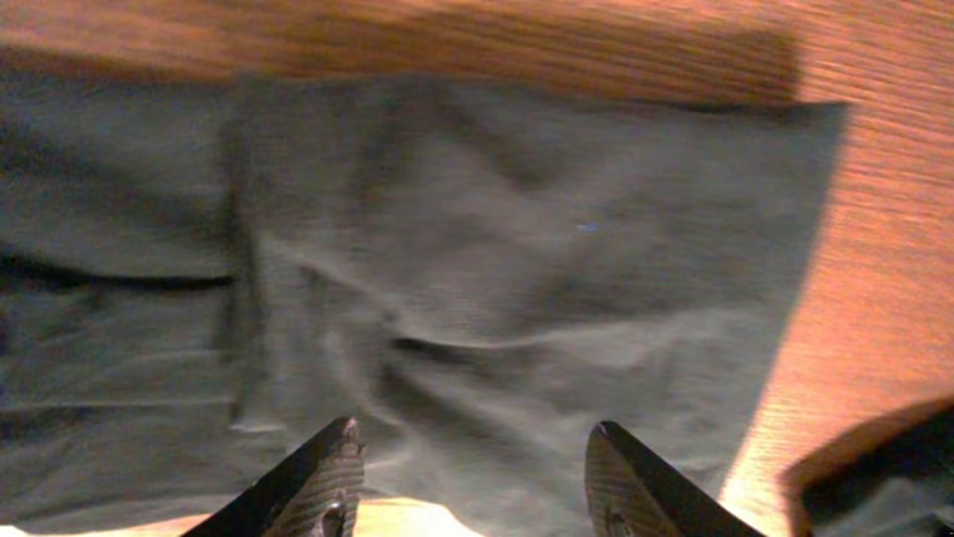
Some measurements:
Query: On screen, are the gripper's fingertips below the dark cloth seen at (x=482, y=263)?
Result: Yes.
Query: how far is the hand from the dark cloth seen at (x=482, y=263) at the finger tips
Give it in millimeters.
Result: 70 millimeters.
